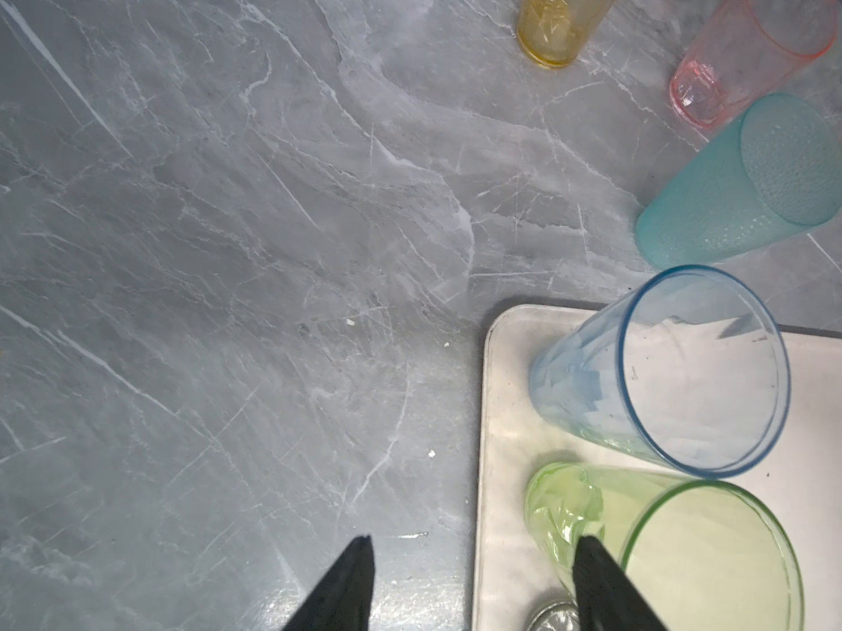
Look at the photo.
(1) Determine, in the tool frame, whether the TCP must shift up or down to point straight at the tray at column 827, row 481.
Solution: Down
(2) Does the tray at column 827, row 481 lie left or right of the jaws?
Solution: Right
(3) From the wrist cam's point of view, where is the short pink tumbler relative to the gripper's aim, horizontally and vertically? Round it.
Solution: Right 0.21 metres, up 0.15 metres
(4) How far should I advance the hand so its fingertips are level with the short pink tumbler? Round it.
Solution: About 0.27 metres
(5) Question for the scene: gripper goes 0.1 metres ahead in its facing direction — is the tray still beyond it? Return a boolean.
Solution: True
